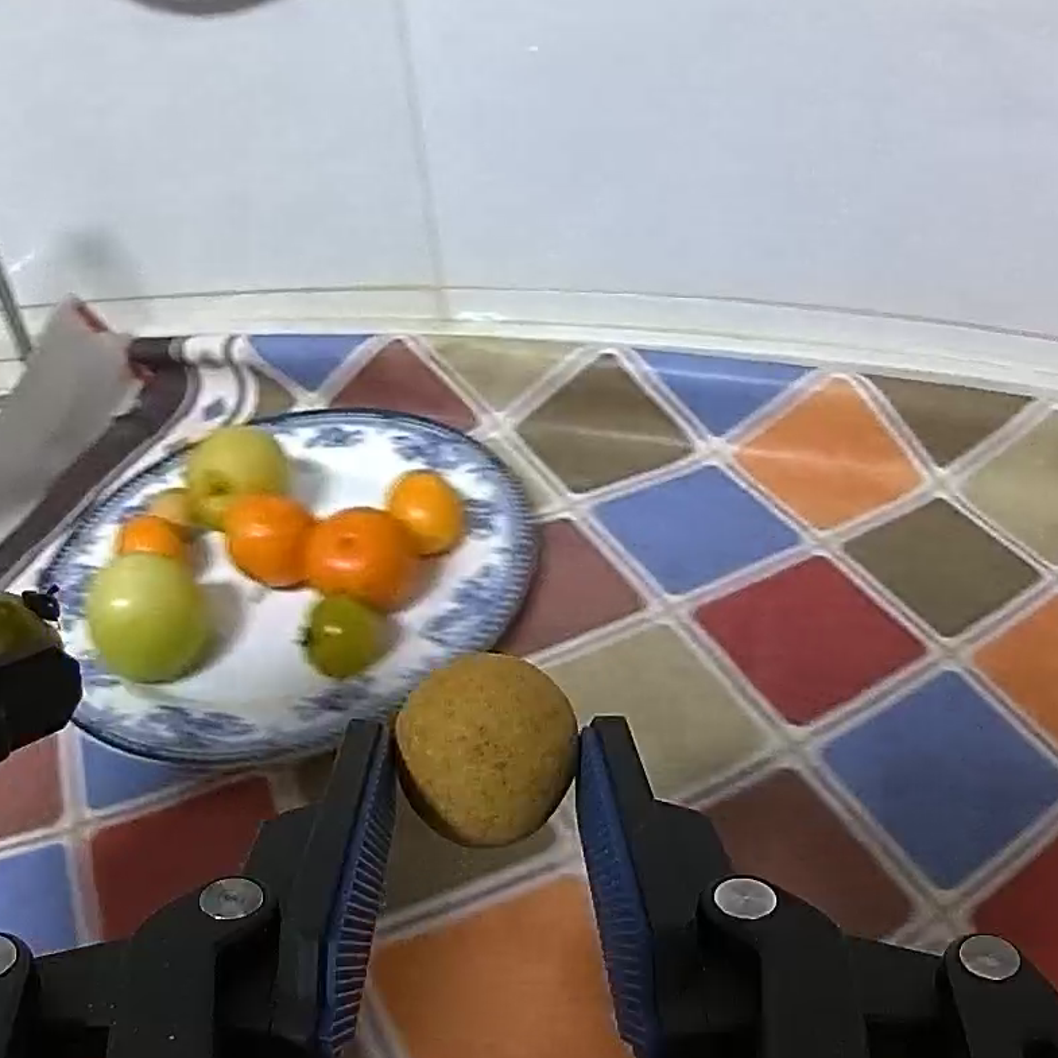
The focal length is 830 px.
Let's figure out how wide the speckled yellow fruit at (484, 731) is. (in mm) About 25 millimeters
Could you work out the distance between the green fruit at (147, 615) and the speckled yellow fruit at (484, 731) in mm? About 210 millimeters
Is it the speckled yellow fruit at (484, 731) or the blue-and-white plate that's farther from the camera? The blue-and-white plate
